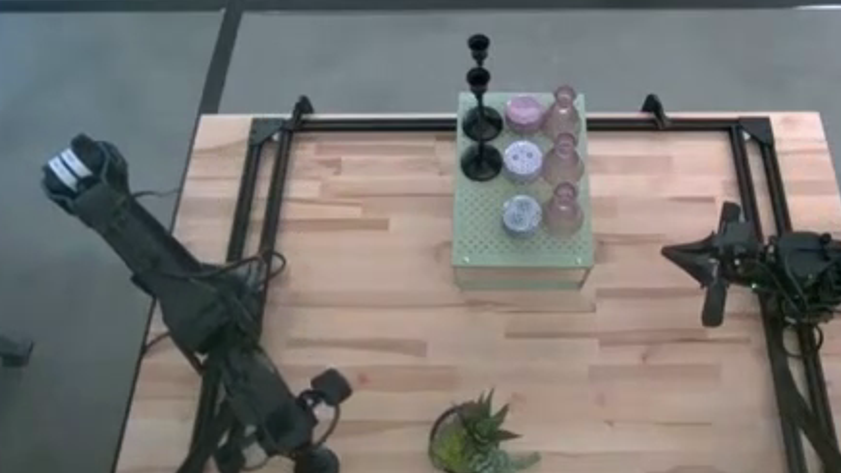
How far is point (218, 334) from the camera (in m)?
0.730
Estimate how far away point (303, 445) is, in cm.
79.7
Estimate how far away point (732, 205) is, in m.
0.923
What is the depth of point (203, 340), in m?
0.720
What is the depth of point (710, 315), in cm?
85.0
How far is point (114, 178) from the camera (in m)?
0.739
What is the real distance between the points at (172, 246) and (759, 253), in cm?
82.3
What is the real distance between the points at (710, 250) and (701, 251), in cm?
1.4
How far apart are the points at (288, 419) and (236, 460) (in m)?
0.088
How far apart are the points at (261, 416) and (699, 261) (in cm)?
62.1
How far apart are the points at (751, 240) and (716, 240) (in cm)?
6.4
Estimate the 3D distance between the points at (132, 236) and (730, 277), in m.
0.779
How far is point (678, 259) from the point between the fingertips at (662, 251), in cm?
2.8
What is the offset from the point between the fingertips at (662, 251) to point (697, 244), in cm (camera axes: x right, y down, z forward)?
4.6, -1.3, -2.0
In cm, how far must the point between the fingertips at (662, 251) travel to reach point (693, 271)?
5.3
